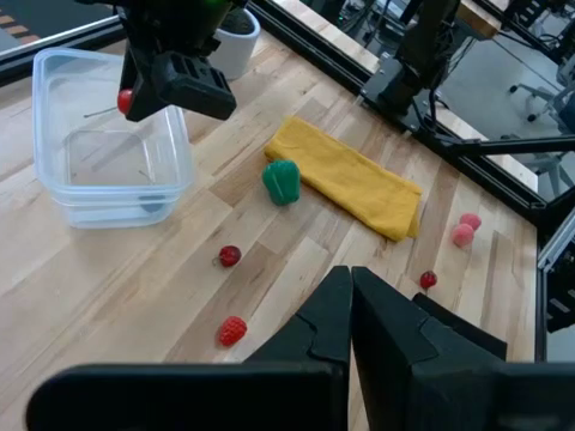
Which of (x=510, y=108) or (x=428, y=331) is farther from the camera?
(x=510, y=108)

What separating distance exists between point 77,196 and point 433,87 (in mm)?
581

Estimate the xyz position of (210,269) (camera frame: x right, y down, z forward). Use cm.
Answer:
(-7.9, 5.7, 41.1)

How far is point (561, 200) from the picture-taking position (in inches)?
25.61

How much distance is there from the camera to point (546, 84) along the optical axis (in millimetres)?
3273

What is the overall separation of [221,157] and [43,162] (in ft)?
0.697

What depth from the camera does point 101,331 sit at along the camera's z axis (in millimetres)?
344

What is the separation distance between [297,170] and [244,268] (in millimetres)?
138

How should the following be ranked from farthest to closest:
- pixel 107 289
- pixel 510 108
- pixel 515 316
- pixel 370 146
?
pixel 510 108
pixel 370 146
pixel 515 316
pixel 107 289

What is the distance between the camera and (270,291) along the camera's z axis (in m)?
0.422

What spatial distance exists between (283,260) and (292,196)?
8.2cm

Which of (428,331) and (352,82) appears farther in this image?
(352,82)

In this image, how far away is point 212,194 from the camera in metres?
0.466

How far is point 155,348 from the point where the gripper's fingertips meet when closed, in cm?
29.4

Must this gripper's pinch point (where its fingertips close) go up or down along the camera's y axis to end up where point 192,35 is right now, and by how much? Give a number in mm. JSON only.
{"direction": "up", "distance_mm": 154}

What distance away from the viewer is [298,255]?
0.462 metres

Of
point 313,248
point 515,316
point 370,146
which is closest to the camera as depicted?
point 313,248

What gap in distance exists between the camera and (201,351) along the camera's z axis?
0.363m

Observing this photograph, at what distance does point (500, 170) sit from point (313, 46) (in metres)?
0.433

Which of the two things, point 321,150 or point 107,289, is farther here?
point 321,150

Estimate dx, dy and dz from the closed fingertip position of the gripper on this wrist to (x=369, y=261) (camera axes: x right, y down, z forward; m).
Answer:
(0.087, 0.040, 0.388)

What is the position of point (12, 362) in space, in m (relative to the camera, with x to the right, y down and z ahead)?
(-0.209, 0.112, 0.311)

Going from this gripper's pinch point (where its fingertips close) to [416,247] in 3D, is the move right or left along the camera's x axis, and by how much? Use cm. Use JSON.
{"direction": "right", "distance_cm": 16.6}

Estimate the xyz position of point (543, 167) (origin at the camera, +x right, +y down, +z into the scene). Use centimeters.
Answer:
(184.0, -35.1, 263.2)

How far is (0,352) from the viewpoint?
312mm

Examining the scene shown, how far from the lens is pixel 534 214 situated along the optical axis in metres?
0.690

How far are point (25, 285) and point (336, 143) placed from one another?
0.421 meters
